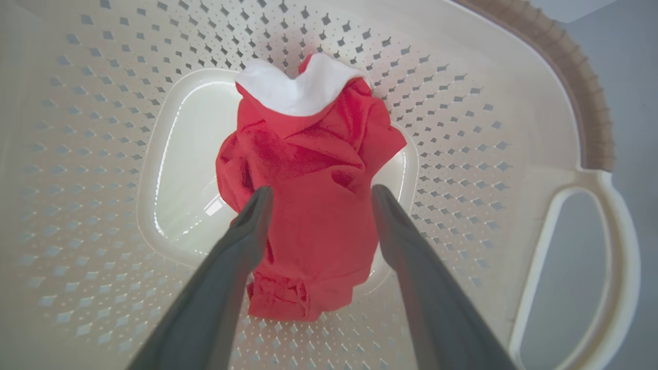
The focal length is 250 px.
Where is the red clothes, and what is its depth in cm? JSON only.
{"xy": [308, 154], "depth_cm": 18.8}
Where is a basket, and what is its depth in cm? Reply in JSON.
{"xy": [514, 128], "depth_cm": 15.0}
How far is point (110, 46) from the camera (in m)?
0.151
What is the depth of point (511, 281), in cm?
14.3
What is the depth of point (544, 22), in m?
0.108
